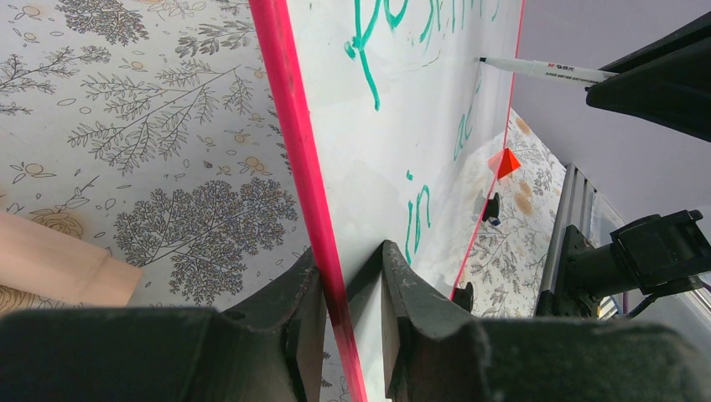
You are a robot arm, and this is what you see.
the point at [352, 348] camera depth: 13.4 centimeters
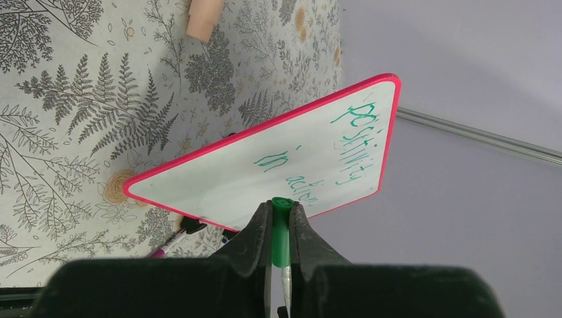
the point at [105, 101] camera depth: 26.0 centimeters
